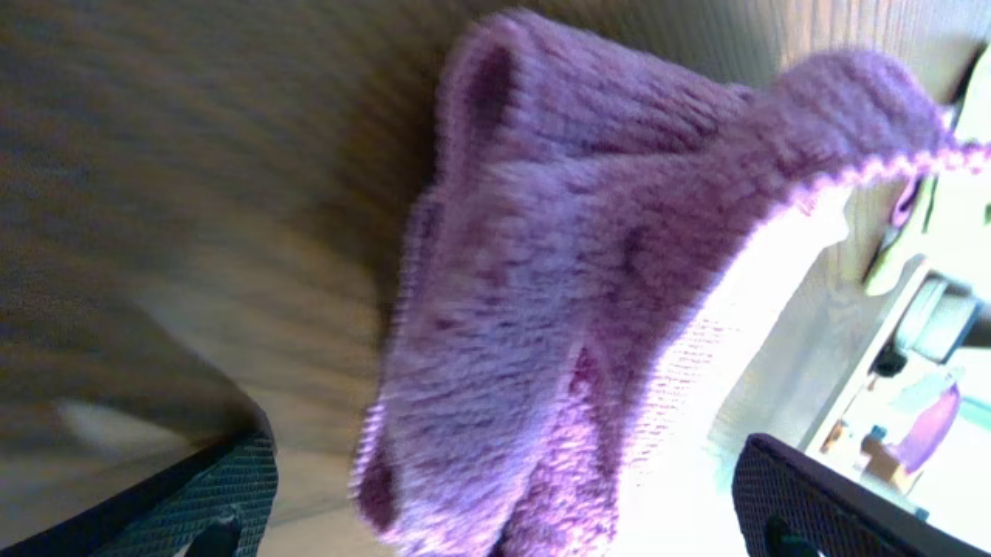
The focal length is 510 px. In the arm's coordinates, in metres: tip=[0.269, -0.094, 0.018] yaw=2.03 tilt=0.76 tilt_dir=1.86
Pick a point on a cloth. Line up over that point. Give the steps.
Cloth: pixel (624, 223)
Going straight down, the gripper lands at: (494, 457)
Error right in the image ~ 0.019 m
Error up in the image ~ 0.047 m
Image right, in the arm's axes = (cos(yaw), sin(yaw)) = (cos(2.03), sin(2.03)) = (-0.443, 0.896)
Image up, in the arm's axes = (-sin(yaw), cos(yaw)) = (-0.896, -0.443)
Move = error right * image right + error up * image up = 0.019 * (-0.443, 0.896) + 0.047 * (-0.896, -0.443) = (-0.051, -0.004) m
New position = tip + move = (0.269, -0.094) + (-0.051, -0.004) = (0.218, -0.098) m
Length of the move = sqrt((-0.051)**2 + (-0.004)**2) = 0.051 m
Lined up already (within 0.02 m)? 0.051 >= 0.02, so no
